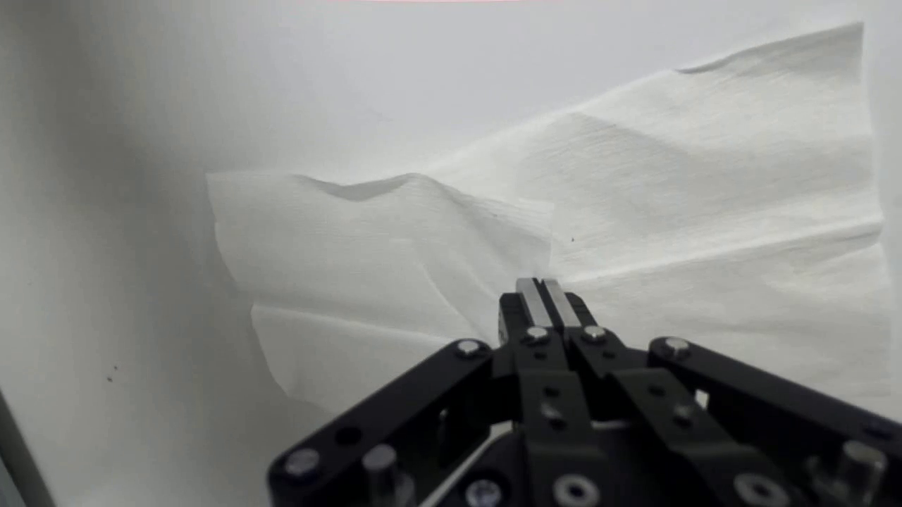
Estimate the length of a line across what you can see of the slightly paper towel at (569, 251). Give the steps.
Real size ~ 30.0 cm
Endpoints: (243, 287), (881, 218)
Apparent size = sqrt((881 - 243)**2 + (287 - 218)**2) = 642 px
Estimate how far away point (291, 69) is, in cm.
21.7
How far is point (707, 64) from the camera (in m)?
0.169
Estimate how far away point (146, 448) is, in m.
0.408
